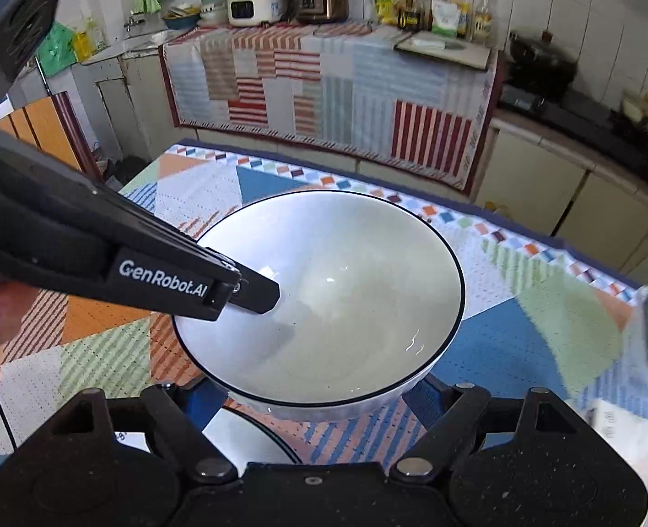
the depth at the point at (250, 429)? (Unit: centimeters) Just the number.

20.2

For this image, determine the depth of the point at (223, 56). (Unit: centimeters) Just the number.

112.5

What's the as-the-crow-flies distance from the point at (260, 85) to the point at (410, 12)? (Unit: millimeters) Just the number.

645

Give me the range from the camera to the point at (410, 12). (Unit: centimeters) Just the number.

98.8

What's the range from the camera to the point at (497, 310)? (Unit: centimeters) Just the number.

30.7

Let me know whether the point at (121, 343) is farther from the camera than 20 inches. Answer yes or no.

No

